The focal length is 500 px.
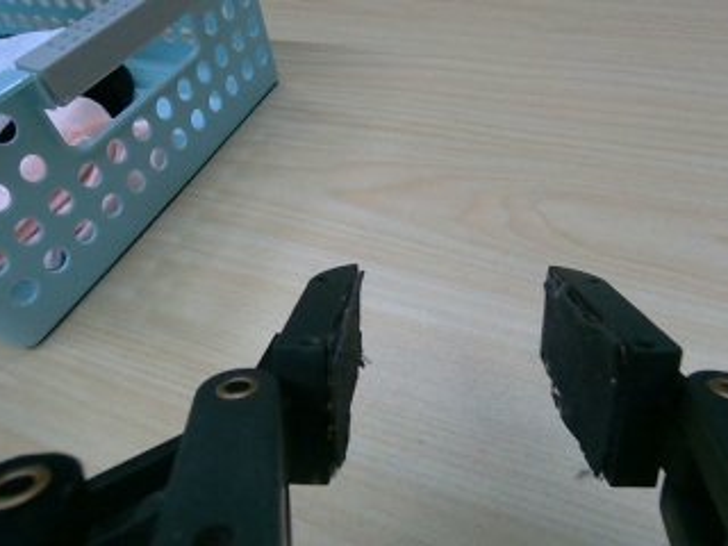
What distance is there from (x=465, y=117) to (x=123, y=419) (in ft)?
0.65

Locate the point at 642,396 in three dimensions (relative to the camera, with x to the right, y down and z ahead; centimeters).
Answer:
(4.0, 1.8, 6.8)

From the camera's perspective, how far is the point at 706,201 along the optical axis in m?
0.19

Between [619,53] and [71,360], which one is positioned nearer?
[71,360]

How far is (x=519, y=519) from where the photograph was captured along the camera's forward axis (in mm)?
130

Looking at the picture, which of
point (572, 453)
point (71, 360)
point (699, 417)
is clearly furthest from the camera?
point (71, 360)

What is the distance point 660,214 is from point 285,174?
0.545ft

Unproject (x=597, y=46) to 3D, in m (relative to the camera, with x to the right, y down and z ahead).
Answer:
(0.134, -0.131, 0.272)

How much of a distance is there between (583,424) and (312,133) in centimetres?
21.3

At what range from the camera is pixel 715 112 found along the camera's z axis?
22.2 centimetres

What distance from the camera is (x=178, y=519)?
0.05 m

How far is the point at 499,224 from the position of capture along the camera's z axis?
0.20m

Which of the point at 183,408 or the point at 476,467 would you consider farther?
the point at 183,408

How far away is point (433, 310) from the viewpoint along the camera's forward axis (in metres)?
0.18

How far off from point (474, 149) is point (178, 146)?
0.448 feet

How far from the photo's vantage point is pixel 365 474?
14.6cm

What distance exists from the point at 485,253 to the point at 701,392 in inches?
5.12

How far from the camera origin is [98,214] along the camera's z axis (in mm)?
202

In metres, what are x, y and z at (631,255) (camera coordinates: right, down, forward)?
(0.101, -0.007, 0.178)

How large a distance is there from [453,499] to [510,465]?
19 mm

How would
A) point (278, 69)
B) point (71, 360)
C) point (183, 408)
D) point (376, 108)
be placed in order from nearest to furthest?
point (183, 408) < point (71, 360) < point (376, 108) < point (278, 69)

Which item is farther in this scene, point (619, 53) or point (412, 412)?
point (619, 53)

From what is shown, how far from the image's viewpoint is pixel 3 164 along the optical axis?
0.541 ft
